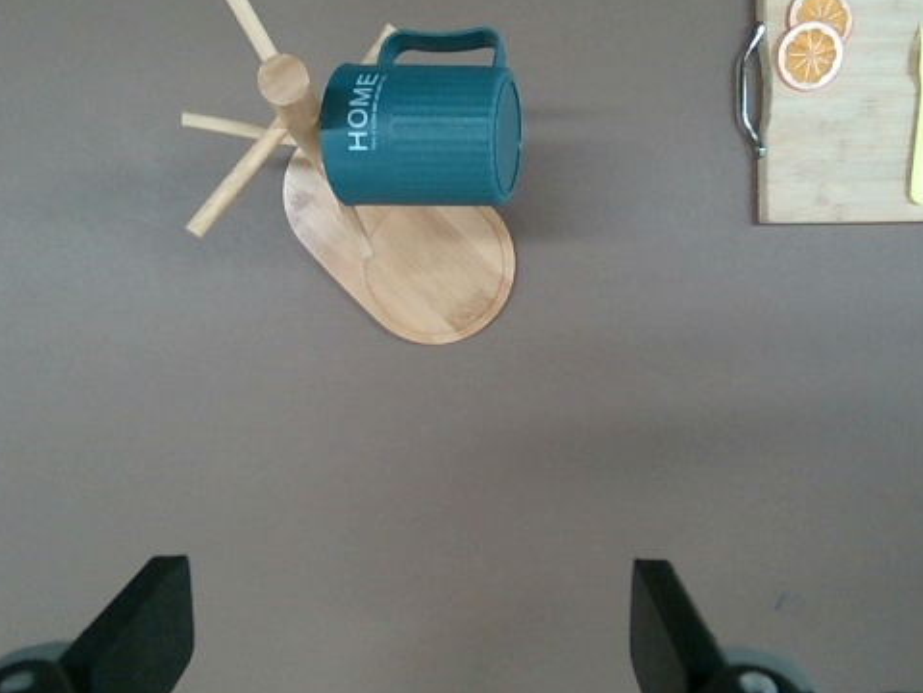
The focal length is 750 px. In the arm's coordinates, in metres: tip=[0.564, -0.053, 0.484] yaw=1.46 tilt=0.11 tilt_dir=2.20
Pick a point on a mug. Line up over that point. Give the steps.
Mug: at (410, 131)
Going straight down, the gripper lands at: (401, 387)
Offset right in the image ≈ 0.007 m
Offset up in the image ≈ 0.161 m
Image right, in the arm's axes = (cos(yaw), sin(yaw)) = (cos(1.46), sin(1.46)) = (0.111, 0.994)
Image up, in the arm's axes = (-sin(yaw), cos(yaw)) = (-0.994, 0.111)
Move = offset right × image right + offset up × image up = 0.007 × (0.111, 0.994) + 0.161 × (-0.994, 0.111) = (-0.159, 0.025) m
Goal = tip + move = (0.564, -0.053) + (-0.159, 0.025) = (0.405, -0.028) m
Distance to move = √((-0.159)² + 0.025²) = 0.161 m
Lined up before the move (within 0.02 m)? 0.161 ≥ 0.02, so no
